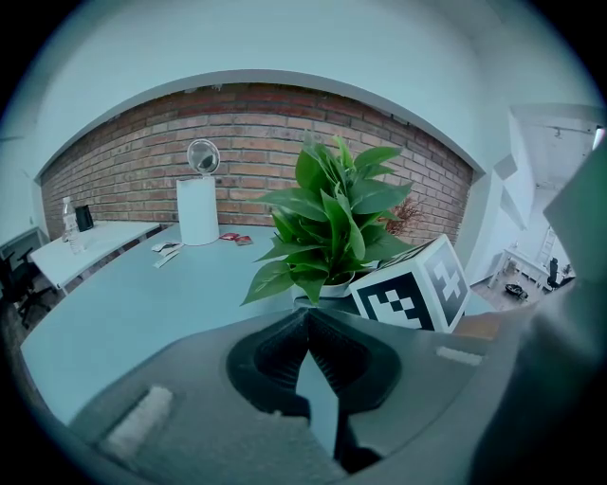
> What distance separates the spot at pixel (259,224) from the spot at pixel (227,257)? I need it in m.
0.318 metres
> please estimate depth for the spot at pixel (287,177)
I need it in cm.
60.9 centimetres
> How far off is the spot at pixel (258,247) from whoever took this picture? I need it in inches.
18.0 inches
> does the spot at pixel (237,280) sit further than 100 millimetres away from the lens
Yes
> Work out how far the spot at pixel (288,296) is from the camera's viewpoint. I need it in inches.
10.6 inches
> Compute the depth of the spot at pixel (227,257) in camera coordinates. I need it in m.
0.374 metres
